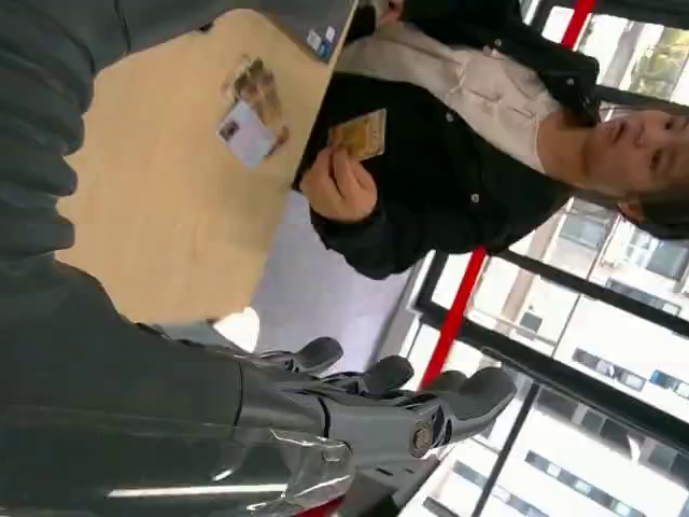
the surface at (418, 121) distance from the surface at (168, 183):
40.6 cm
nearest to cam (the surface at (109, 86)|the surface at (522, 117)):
The surface at (109, 86)
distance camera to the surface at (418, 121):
75.0 cm
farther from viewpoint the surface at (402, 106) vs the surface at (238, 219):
The surface at (402, 106)
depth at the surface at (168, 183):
53.4 cm
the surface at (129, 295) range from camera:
54.9 cm
